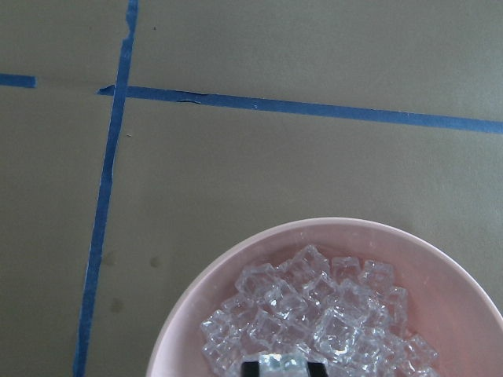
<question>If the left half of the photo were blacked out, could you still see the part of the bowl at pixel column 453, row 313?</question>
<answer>Yes.</answer>
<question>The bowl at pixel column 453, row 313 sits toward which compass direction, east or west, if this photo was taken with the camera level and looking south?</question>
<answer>West.</answer>
